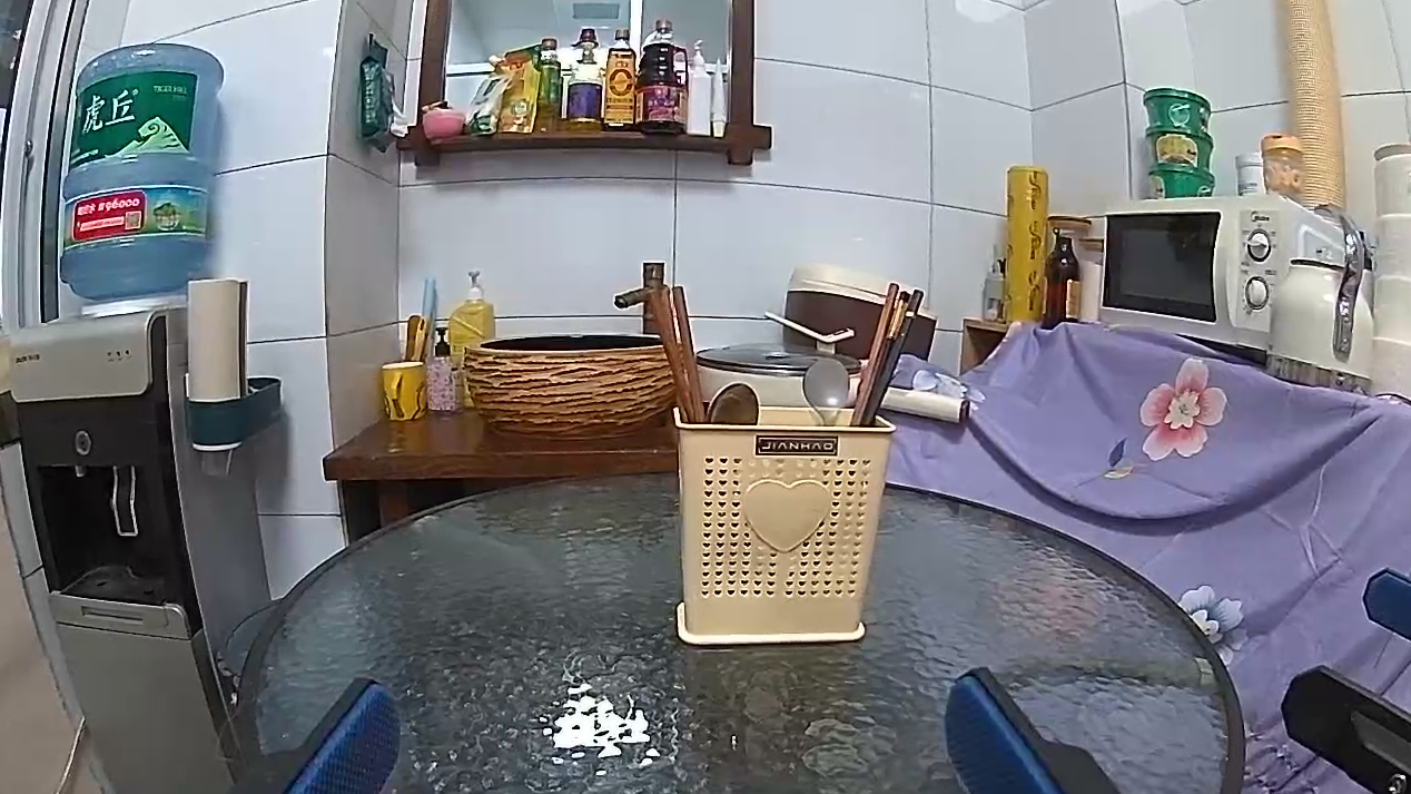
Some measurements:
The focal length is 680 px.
> How far off is the purple flowered cloth from whoever took this picture in metres? Roughly is fine.
roughly 0.65 m
> Tell me the width of the beige plastic utensil basket in the real world. [metres] Roughly is fine.
roughly 0.13 m
> Given the beige plastic utensil basket and the microwave, return the one farther from the camera.
the microwave
> Quick check: how far is the microwave at column 1186, row 266 from the purple flowered cloth at column 1247, row 492 in metres? Roughly is fine.
roughly 0.47 m
